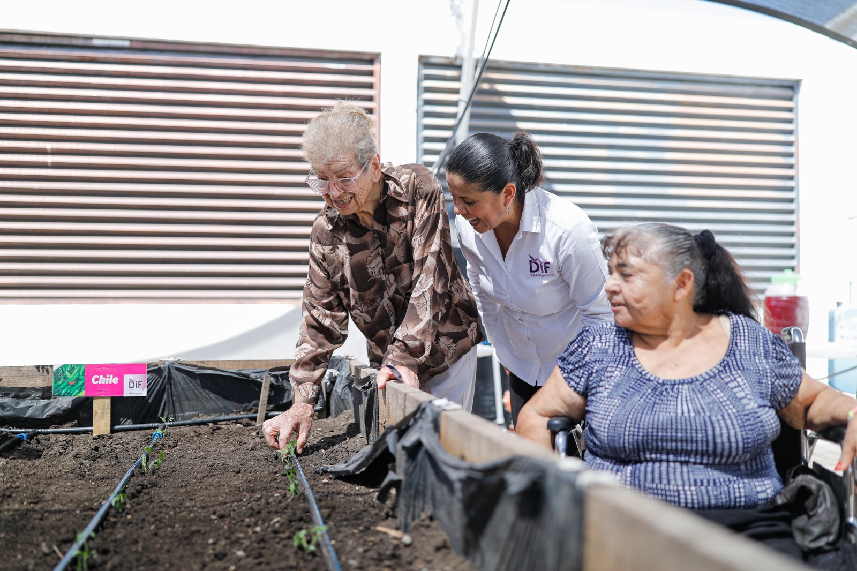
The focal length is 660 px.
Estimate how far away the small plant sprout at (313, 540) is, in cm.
171.3
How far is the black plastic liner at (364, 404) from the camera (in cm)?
288.1
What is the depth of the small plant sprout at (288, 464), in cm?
263.7
